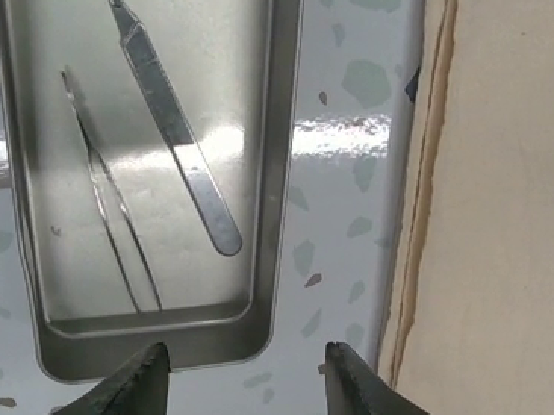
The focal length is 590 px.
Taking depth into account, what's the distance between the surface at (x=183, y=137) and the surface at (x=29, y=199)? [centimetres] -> 5.9
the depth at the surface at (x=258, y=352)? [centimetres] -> 23.1
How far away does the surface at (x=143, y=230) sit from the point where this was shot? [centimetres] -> 22.8
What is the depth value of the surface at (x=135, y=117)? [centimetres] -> 21.1
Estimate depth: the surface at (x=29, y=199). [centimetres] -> 21.1
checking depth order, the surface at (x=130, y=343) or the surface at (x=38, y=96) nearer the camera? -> surface at (x=38, y=96)
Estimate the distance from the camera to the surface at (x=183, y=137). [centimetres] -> 21.9
